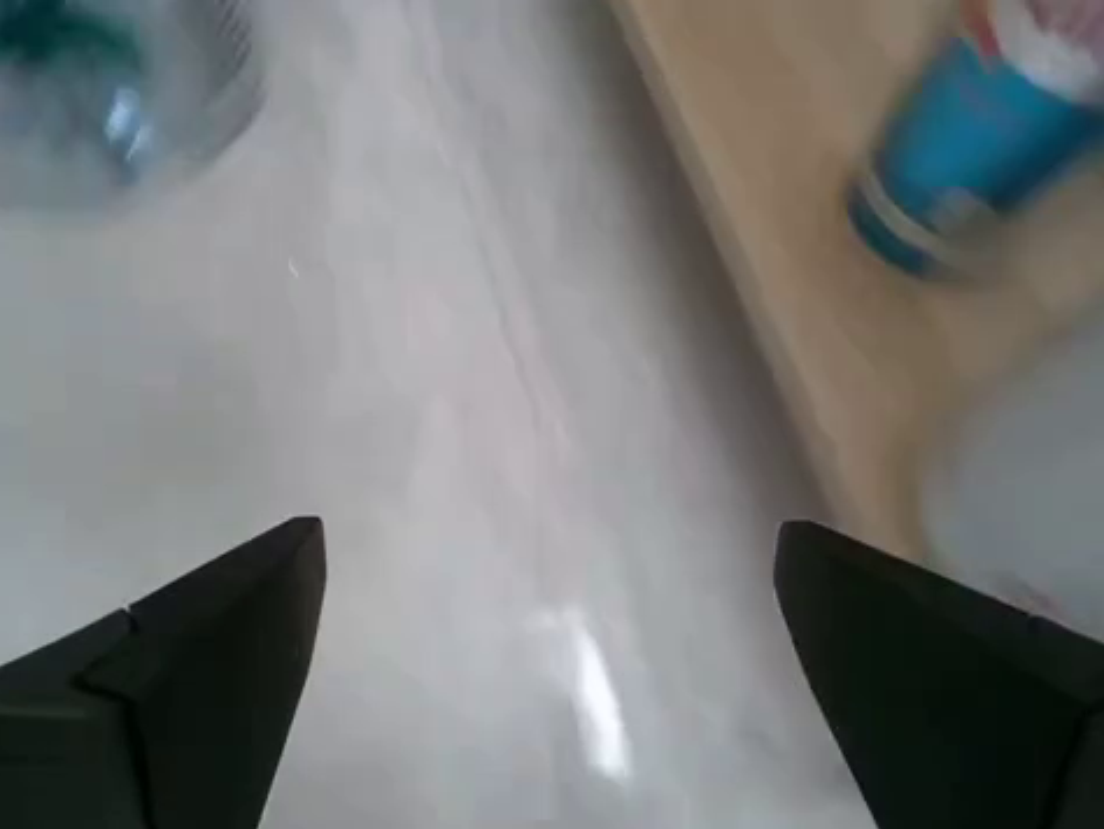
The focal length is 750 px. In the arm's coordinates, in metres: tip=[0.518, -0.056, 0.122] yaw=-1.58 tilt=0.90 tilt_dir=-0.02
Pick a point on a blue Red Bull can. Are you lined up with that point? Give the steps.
Blue Red Bull can: at (1042, 73)
Where the gripper would land, going straight down: (520, 699)
Gap right in the image: about 0.105 m
Gap up in the image: about 0.100 m
Image right, in the arm's axes = (cos(yaw), sin(yaw)) = (cos(-1.58), sin(-1.58)) = (-0.009, -1.000)
Image up, in the arm's axes = (-sin(yaw), cos(yaw)) = (1.000, -0.009)
Move = gap right * image right + gap up * image up = 0.105 * (-0.009, -1.000) + 0.100 * (1.000, -0.009) = (0.099, -0.106) m
Target = tip + move = (0.518, -0.056) + (0.099, -0.106) = (0.617, -0.162) m
Length of the move = sqrt(0.099^2 + (-0.106)^2) = 0.145 m
Lined up (within 0.02 m)? 0.145 >= 0.02, so no
